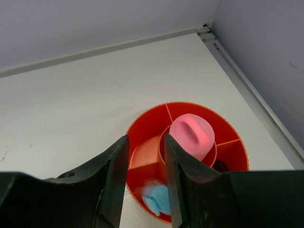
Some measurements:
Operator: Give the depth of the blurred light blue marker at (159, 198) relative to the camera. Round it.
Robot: 0.21 m
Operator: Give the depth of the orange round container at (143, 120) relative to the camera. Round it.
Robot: 0.26 m
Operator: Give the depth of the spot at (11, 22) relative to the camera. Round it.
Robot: 0.36 m
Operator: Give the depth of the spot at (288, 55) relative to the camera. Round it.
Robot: 0.34 m
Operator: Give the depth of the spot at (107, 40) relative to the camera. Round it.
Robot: 0.46 m
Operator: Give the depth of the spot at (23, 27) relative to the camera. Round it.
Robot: 0.37 m
